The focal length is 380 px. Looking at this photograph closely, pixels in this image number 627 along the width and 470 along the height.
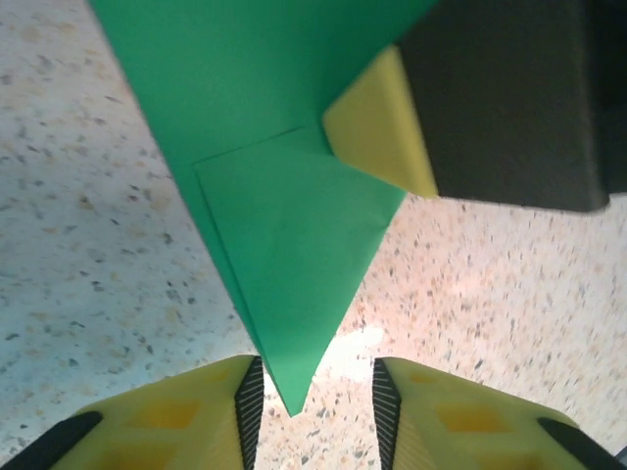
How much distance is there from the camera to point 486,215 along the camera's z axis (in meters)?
0.17

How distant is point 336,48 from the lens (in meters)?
0.14

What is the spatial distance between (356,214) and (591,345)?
16.6 centimetres

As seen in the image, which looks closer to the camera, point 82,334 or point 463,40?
point 463,40

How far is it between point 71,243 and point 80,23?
6.4cm

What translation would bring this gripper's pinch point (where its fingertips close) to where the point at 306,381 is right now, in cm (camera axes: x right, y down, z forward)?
(-0.4, 2.0, 4.7)

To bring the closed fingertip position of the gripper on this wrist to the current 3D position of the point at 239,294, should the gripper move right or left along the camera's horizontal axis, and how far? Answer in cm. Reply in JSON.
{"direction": "left", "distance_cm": 2.6}

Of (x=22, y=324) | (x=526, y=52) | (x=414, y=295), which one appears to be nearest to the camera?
(x=526, y=52)

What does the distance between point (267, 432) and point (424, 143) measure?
0.11 metres

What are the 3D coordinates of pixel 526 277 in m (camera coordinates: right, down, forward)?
(0.105, 0.021, 0.186)

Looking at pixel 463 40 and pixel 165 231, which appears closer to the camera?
pixel 463 40

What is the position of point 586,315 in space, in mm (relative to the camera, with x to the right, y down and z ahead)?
(148, 44, 205)

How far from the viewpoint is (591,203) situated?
72 millimetres

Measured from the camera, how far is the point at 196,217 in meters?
0.12

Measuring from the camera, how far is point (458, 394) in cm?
7.0

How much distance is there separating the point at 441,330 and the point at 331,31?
128mm

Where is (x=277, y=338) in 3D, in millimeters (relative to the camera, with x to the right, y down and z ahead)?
(-13, 37, 135)

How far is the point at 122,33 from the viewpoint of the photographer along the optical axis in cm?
11.4

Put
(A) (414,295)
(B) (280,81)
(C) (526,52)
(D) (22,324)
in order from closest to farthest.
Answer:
(C) (526,52)
(D) (22,324)
(B) (280,81)
(A) (414,295)

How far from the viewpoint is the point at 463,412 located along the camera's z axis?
0.227 ft

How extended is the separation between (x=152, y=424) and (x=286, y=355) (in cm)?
7.2

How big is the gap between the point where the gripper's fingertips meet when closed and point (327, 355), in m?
0.05

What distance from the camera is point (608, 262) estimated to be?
21.2 centimetres

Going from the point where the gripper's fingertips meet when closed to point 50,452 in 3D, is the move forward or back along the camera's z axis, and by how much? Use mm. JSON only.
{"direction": "back", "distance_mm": 39}

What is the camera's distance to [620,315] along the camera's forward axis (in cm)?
21.8

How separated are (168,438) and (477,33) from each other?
85 millimetres

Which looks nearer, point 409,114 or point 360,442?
point 409,114
